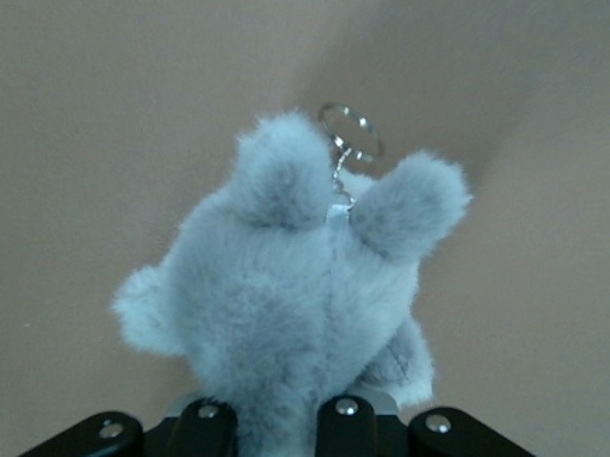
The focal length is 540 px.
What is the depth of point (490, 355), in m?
0.242
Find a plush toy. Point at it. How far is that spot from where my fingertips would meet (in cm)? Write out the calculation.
Where the fingertips would meet: pixel (289, 365), depth ≈ 16.4 cm
Plush toy: pixel (283, 285), depth ≈ 12.6 cm
Ahead = object depth − fingertip depth = 12.6 − 16.4 = -3.8 cm
Right of the fingertips ≈ 0.1 cm
Down from the fingertips ≈ -3.2 cm
Total distance = √(ahead² + right² + down²) = √((-3.8)² + 0.1² + (-3.2)²) = 5.0 cm
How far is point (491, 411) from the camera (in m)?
0.245
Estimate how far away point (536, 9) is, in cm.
20.7
